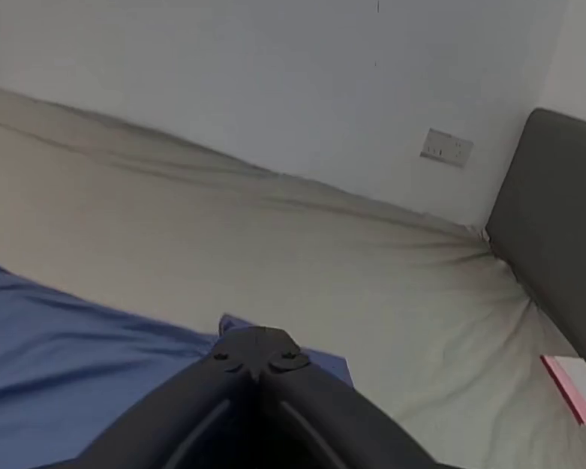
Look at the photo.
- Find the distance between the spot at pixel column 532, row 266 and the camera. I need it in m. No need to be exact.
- The depth is 1.16 meters.
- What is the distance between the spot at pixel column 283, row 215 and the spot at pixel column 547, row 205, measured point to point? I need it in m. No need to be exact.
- Looks like 0.79 meters.
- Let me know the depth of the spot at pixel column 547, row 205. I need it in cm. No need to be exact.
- 114 centimeters.
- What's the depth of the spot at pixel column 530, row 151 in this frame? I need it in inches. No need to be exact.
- 51 inches or so.
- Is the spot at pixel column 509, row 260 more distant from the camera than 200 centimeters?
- no
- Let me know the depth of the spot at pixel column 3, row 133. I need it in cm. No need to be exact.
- It's 101 centimeters away.
